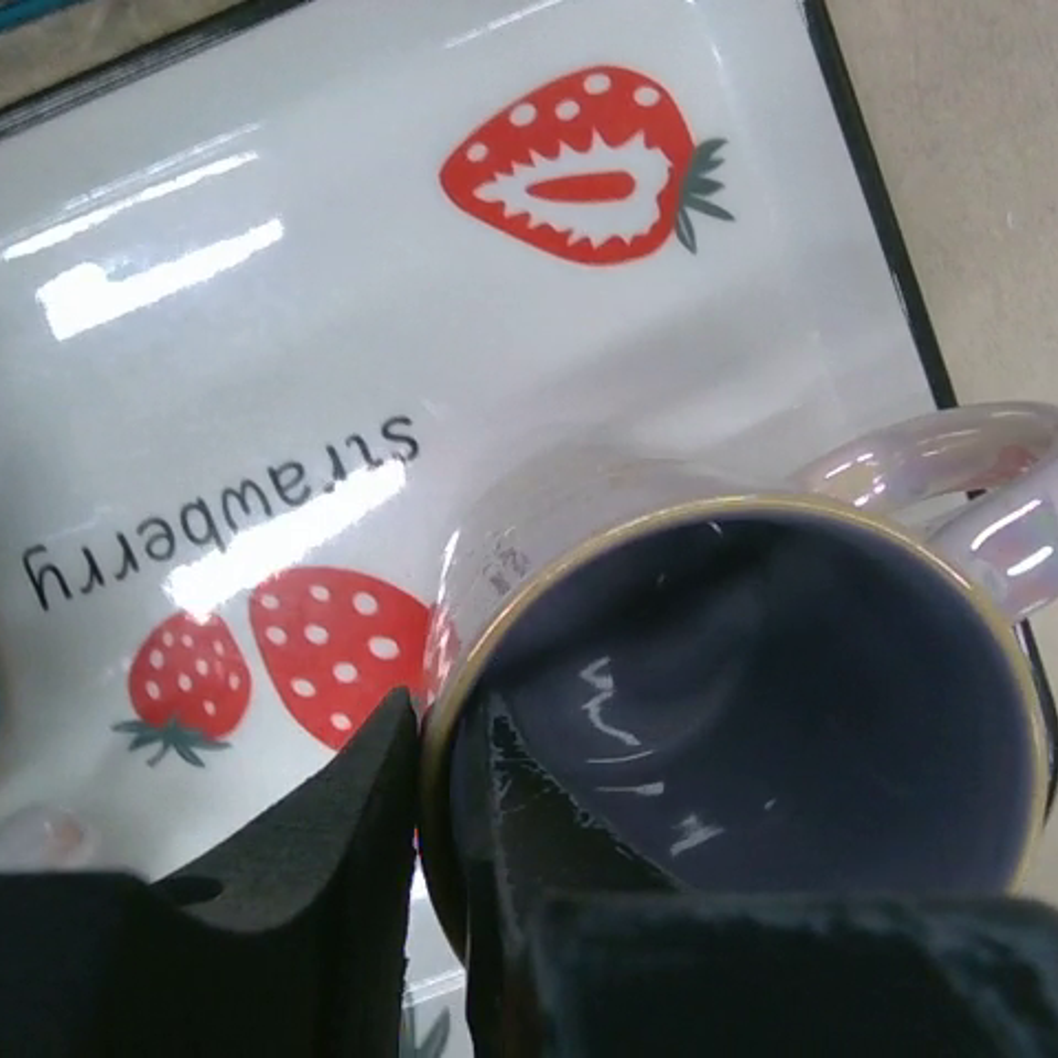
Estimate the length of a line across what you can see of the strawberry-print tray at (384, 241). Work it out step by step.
True size ≈ 16.5 cm
Edge pixels: (137, 53), (410, 682)
Size in pixels = √((410 - 137)² + (682 - 53)²) = 686 px
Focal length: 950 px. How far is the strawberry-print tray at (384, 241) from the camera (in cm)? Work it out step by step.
Distance from the camera = focal length · true size / size in pixels = 950 · 16.5 / 686 = 22.8 cm
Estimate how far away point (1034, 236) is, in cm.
23.3
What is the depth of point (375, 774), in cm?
10.3
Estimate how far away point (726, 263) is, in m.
0.230
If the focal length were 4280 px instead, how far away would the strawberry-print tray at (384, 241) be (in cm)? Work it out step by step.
Distance from the camera = focal length · true size / size in pixels = 4280 · 16.5 / 686 = 102.9 cm
